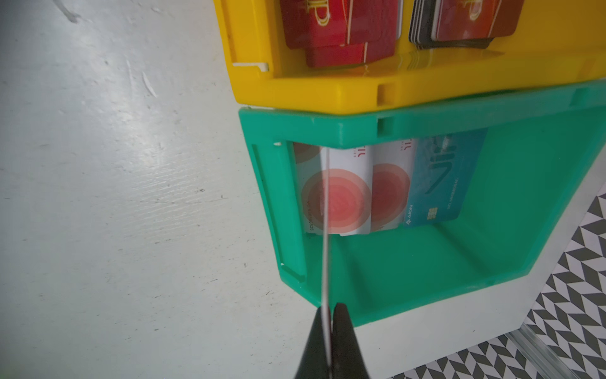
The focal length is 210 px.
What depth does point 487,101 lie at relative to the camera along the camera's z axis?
0.280ft

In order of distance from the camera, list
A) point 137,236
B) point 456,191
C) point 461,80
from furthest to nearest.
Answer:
point 456,191, point 137,236, point 461,80

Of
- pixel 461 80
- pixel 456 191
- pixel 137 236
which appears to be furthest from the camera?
pixel 456 191

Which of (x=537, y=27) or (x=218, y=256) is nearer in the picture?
(x=537, y=27)

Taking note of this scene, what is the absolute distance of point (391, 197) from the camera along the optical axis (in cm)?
17.4

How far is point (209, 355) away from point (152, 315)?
0.289 feet

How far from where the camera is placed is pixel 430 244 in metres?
0.184

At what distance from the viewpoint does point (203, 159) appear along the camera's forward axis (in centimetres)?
15.1

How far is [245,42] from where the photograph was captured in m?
0.088

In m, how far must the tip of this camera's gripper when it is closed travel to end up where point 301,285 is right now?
0.050

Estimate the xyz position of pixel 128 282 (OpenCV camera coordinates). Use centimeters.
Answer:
(-16.0, 6.9, 18.2)

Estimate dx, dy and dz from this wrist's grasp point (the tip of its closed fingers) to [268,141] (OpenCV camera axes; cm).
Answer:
(-2.2, -7.4, 0.3)

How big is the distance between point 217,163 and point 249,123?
0.233ft

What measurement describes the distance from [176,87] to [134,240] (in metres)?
0.117

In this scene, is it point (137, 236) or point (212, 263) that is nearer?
point (137, 236)

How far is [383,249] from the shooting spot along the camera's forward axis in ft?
0.586

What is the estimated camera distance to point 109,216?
0.506 feet

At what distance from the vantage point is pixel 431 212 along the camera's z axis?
0.194 meters

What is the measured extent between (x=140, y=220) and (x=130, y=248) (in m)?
0.027

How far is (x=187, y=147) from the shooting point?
145 millimetres

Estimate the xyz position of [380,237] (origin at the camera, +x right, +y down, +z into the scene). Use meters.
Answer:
(0.059, 0.034, 0.188)

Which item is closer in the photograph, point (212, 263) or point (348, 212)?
point (348, 212)

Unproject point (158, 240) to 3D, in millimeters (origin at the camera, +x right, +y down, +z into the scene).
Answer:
(-126, 33, 171)

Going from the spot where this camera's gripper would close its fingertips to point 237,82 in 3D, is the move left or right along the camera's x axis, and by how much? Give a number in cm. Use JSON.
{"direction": "left", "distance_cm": 3.6}

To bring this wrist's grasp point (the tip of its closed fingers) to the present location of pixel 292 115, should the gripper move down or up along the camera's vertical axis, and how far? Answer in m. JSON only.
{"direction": "up", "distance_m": 0.081}

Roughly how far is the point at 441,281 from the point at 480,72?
132 mm

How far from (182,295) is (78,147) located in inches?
5.37
